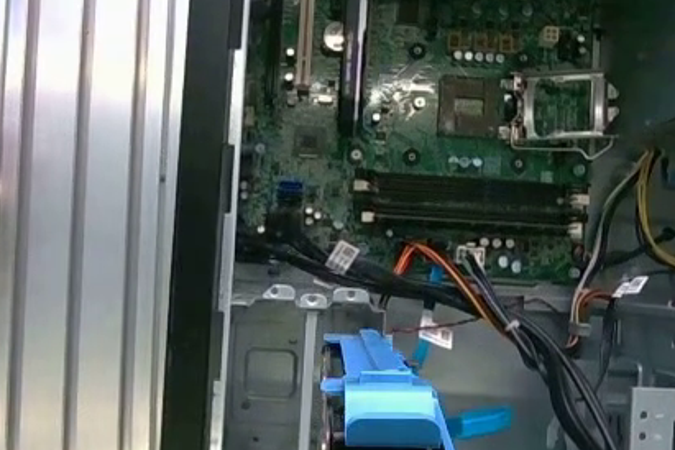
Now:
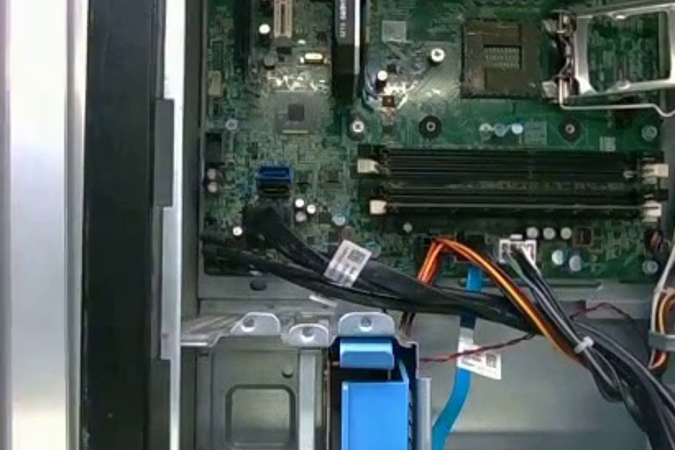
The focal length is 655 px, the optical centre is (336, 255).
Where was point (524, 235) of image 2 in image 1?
[477, 243]
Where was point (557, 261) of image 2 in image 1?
[502, 265]
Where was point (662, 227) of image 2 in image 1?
[585, 242]
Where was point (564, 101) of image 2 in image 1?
[514, 142]
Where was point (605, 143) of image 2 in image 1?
[544, 176]
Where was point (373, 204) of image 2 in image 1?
[364, 214]
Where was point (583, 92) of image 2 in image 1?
[529, 137]
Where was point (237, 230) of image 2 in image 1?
[260, 229]
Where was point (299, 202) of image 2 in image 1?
[309, 210]
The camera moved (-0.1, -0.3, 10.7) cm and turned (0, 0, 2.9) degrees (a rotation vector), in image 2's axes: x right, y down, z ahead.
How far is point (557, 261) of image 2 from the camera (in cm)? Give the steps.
Same point in image 1: (502, 265)
Lens distortion: small
Corrected for the turn = (502, 265) rotated by (0, 0, -2.9) degrees = (502, 257)
Disparity in x = 502 - 557 = -55 px
Pixels from centre = 502 - 336 = 166 px
Depth = (focal length * move right - pixels from centre * move ahead) / disparity = (655 * (-0.1) - 166 * 10.7) / (-55) = (-65.5 - 1776.2) / (-55) = -1841.7 / (-55) = 33.5 cm
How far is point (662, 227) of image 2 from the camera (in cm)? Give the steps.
Same point in image 1: (585, 242)
Lens distortion: small
Corrected for the turn = (585, 242) rotated by (0, 0, -2.9) degrees = (584, 229)
Disparity in x = 584 - 662 = -78 px
Pixels from centre = 584 - 336 = 248 px
Depth = (focal length * move right - pixels from centre * move ahead) / disparity = (655 * (-0.1) - 248 * 10.7) / (-78) = (-65.5 - 2653.6) / (-78) = -2719.1 / (-78) = 34.9 cm
